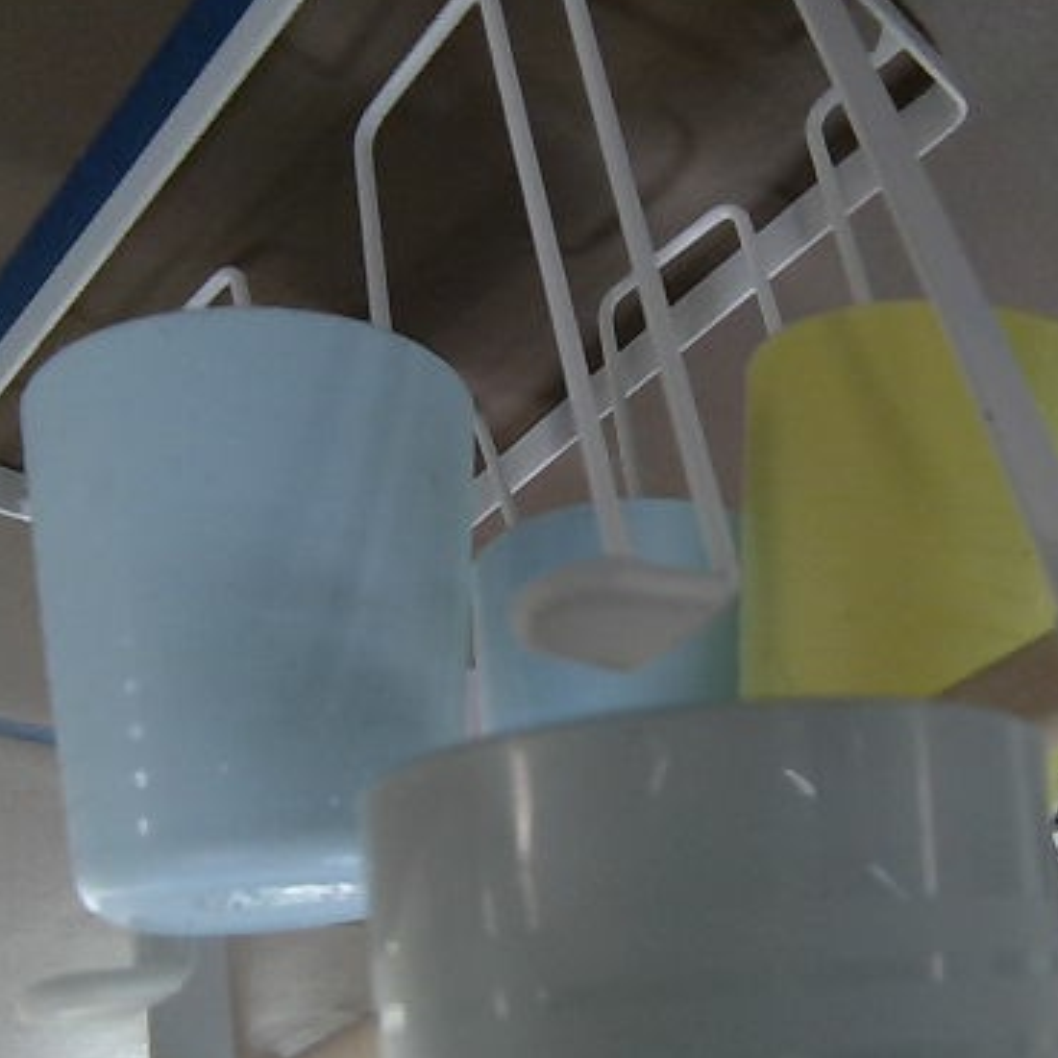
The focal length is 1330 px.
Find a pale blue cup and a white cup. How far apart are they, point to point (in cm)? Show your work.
Pale blue cup: pixel (252, 474), depth ~ 19.2 cm
White cup: pixel (719, 967), depth ~ 10.7 cm
Offset in the image plane ~ 7.8 cm
Depth offset = 19.2 - 10.7 = 8.5 cm
Total distance = sqrt(offset in the image plane**2 + depth offset**2) = sqrt(7.8**2 + 8.5**2) = 11.5 cm
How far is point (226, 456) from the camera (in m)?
0.192
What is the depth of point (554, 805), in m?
0.112
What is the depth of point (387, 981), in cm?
12.7
